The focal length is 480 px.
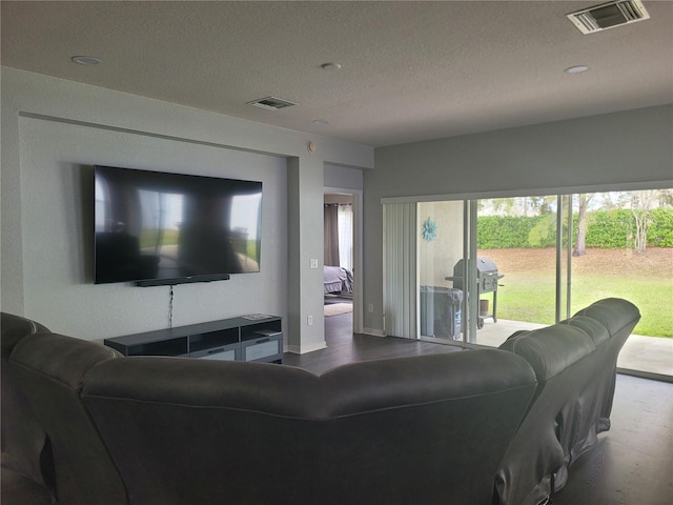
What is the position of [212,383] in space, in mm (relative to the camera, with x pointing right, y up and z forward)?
(-382, -404, 1498)

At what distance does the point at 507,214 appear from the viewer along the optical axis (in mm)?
5570

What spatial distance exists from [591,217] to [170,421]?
477 cm

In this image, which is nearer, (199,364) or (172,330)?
(199,364)

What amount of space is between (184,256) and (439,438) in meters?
3.54

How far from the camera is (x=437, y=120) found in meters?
5.06

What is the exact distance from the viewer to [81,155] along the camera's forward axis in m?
3.96

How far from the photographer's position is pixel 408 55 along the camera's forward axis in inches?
126

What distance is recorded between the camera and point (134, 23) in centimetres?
272

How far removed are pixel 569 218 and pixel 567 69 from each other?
6.67 ft

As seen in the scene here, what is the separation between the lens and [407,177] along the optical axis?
637 centimetres

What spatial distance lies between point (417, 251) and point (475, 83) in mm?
2868

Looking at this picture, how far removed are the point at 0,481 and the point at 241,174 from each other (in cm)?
343

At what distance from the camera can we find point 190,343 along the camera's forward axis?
4.56 m

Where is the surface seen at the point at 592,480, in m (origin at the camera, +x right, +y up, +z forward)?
(1.42, -1.26, 2.69)

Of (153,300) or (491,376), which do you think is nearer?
(491,376)

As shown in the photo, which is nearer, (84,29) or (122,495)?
(122,495)

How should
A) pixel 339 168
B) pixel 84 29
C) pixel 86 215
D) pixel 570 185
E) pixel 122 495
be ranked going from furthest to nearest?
1. pixel 339 168
2. pixel 570 185
3. pixel 86 215
4. pixel 84 29
5. pixel 122 495

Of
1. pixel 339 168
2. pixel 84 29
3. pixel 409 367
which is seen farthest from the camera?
pixel 339 168

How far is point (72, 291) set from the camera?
3.93m

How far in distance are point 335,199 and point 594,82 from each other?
7536 mm

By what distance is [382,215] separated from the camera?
6.68m

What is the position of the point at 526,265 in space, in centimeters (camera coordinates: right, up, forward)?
(214, -15, 546)
